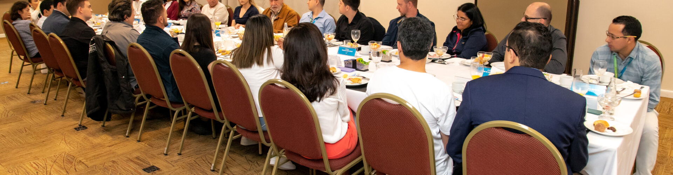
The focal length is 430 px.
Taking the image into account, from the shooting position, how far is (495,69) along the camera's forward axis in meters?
2.73

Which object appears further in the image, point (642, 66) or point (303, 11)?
point (303, 11)

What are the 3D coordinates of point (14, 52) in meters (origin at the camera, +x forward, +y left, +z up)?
(7.90, 5.88, 0.64)

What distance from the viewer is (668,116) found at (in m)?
3.92

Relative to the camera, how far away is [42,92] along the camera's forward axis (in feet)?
16.9

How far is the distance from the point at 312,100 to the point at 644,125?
1.95 meters

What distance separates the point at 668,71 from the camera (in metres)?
4.40

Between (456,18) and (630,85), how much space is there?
1.66 metres

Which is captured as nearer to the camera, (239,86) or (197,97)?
(239,86)

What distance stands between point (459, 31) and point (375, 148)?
2449 millimetres

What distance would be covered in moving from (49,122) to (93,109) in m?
0.91

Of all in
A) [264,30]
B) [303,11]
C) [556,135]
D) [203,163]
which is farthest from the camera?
[303,11]

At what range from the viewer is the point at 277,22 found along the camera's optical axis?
5.63 metres

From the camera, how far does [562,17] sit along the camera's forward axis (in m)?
4.73

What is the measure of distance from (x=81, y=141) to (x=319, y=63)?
2.55 metres

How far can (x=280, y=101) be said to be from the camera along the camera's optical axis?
6.54 ft

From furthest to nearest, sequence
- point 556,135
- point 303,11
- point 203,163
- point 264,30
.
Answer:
1. point 303,11
2. point 203,163
3. point 264,30
4. point 556,135

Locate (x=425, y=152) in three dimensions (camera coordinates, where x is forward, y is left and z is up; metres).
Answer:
(1.69, -0.34, -0.25)

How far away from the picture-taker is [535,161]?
55.3 inches

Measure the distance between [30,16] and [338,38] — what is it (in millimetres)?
3869

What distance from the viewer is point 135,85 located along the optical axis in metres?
3.58

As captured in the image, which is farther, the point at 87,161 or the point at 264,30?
the point at 87,161

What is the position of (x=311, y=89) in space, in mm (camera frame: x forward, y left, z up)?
(2066, 118, -11)
